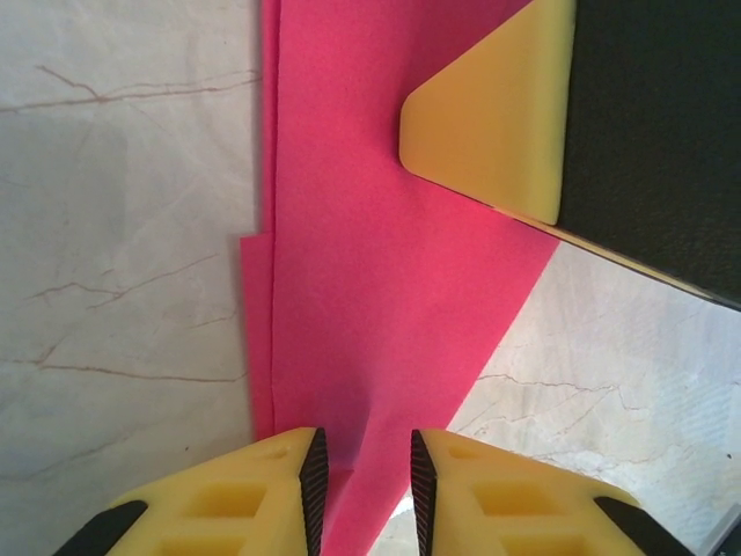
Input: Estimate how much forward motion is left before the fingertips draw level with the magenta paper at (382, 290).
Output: about 21 millimetres
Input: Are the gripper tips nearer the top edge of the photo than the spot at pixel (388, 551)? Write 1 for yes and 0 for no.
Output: 1
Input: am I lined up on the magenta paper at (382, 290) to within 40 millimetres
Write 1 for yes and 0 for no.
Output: 1
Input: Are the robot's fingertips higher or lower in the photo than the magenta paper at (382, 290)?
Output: lower
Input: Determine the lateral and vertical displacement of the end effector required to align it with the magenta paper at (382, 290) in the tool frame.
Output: 3 millimetres right and 26 millimetres up
